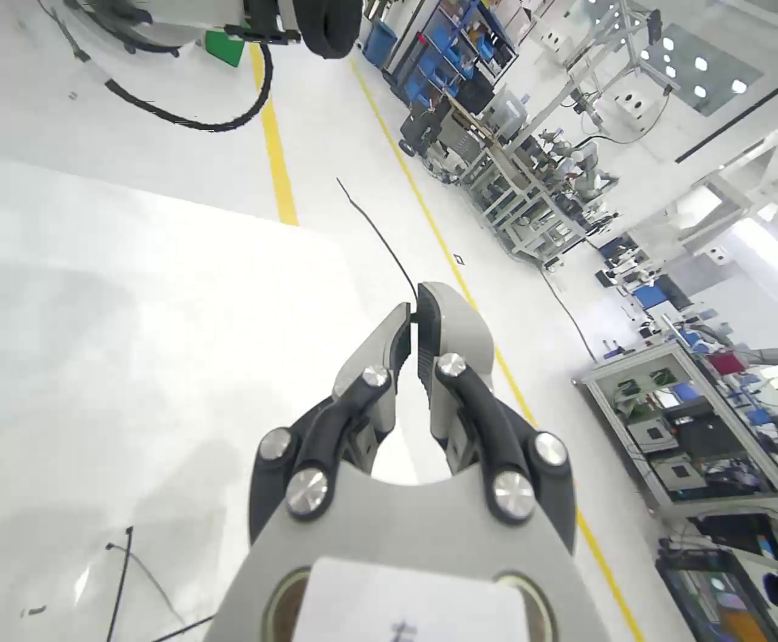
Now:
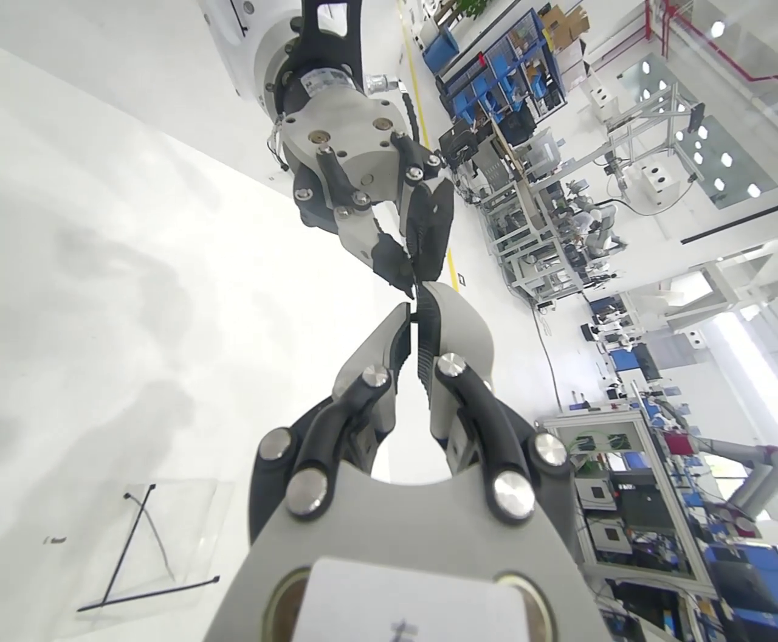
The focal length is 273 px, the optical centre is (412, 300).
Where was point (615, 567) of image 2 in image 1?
[693, 503]
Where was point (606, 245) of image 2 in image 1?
[596, 184]
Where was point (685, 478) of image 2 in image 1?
[744, 396]
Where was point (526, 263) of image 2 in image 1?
[520, 226]
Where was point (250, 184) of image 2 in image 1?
[188, 206]
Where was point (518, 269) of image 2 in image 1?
[514, 234]
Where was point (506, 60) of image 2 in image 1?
[445, 31]
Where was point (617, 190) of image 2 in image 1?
[593, 126]
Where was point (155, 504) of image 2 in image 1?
[147, 547]
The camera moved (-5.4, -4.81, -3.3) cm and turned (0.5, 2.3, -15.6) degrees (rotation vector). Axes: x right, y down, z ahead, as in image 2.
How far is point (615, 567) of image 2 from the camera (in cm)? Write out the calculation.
In image 1: (693, 503)
Lens distortion: small
With the camera's turn undone = (693, 503) rotated by (-0.5, -2.3, 15.6) degrees = (611, 564)
Shift in x = 611 - 615 = -4 px, too small to triangulate
Estimated depth ≈ 220.9 cm
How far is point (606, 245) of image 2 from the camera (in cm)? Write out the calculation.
In image 1: (596, 184)
Lens distortion: small
With the camera's turn undone = (596, 184) rotated by (-0.5, -2.3, 15.6) degrees = (603, 240)
Shift in y = 240 - 245 = -5 px, too small to triangulate
Estimated depth ≈ 344.5 cm
